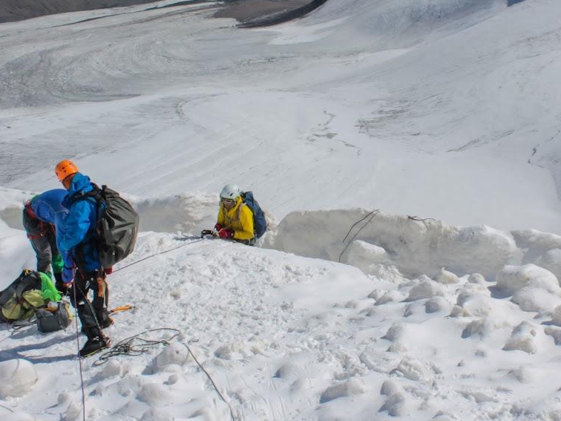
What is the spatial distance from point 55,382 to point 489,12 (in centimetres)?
1699

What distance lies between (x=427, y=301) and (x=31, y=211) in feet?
7.53

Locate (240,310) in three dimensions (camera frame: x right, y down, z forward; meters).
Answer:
(-0.23, 0.58, 4.99)

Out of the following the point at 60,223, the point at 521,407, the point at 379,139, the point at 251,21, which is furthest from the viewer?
the point at 251,21

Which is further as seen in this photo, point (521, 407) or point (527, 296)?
point (527, 296)

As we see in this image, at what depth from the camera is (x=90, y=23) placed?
33.8m

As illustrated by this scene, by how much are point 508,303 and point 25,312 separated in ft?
9.05

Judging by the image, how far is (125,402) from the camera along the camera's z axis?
398 cm

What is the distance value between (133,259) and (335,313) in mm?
1828

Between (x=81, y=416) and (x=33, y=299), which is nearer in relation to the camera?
(x=81, y=416)

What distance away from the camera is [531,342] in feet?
13.4

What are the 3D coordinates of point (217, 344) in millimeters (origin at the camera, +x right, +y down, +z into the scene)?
(-320, 702, 4494)

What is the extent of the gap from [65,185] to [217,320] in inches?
44.1

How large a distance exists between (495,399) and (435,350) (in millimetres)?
573

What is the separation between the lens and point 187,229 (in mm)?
7696

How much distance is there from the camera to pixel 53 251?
5.03m

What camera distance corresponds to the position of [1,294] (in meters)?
5.01

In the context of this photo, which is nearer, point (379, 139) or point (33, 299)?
point (33, 299)

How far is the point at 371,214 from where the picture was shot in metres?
6.66

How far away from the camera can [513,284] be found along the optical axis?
4870 mm

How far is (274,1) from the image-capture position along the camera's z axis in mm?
39107

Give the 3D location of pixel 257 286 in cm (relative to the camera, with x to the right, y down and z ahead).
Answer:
(-14, 47, 534)

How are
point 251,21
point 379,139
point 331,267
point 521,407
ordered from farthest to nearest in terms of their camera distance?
point 251,21 → point 379,139 → point 331,267 → point 521,407
